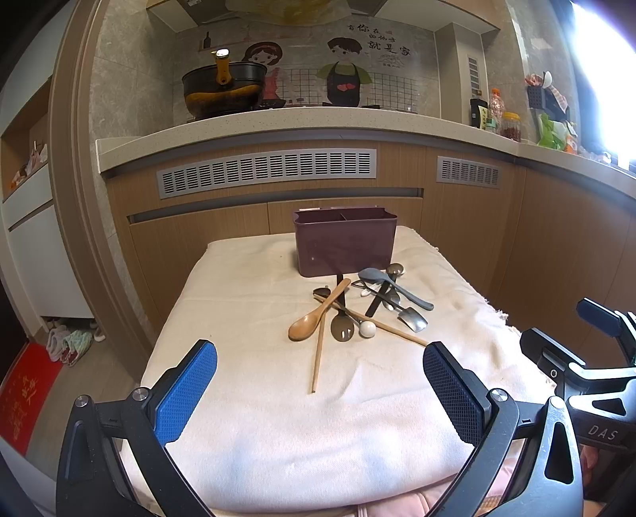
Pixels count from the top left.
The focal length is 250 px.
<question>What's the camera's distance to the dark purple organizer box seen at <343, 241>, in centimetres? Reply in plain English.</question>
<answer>From the viewpoint of this photo, the dark purple organizer box seen at <343, 241> is 42.5 centimetres away.</answer>
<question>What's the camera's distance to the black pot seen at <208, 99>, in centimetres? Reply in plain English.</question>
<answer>From the viewpoint of this photo, the black pot seen at <208, 99> is 57.9 centimetres away.</answer>
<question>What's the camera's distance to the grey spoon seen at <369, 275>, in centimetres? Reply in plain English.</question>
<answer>From the viewpoint of this photo, the grey spoon seen at <369, 275> is 43.0 centimetres away.</answer>
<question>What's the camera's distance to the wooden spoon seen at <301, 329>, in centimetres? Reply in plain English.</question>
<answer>From the viewpoint of this photo, the wooden spoon seen at <301, 329> is 31.6 centimetres away.</answer>
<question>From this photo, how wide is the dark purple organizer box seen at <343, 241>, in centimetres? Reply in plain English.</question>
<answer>The dark purple organizer box seen at <343, 241> has a width of 18.1 centimetres.</answer>
